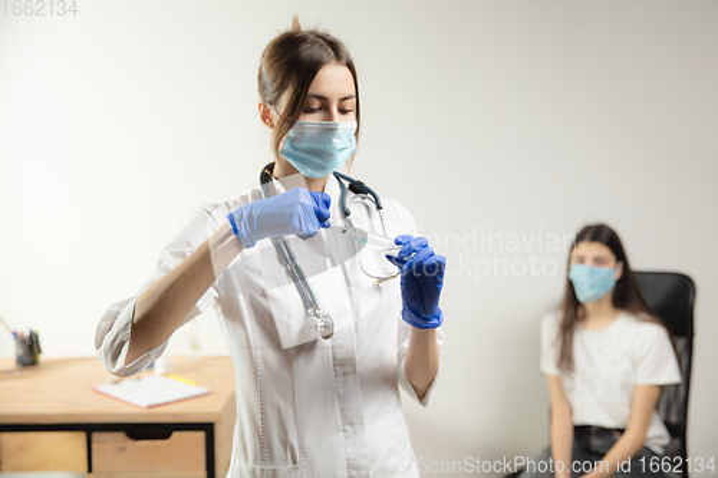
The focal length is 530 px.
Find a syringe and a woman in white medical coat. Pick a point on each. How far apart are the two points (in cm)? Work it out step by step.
Syringe: pixel (372, 240), depth: about 103.4 cm
Woman in white medical coat: pixel (269, 305), depth: about 97.3 cm
Offset across the image: about 22.6 cm
Depth offset = 103.4 - 97.3 = 6.1 cm
Distance = sqrt(offset across the image^2 + depth offset^2) = sqrt(22.6^2 + 6.1^2) = 23.4 cm
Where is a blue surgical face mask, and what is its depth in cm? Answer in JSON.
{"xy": [319, 147], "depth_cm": 102.0}
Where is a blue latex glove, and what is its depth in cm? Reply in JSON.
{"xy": [282, 216], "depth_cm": 87.1}
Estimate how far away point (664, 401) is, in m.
1.650
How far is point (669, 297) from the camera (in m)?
1.624
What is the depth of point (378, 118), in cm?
183.8
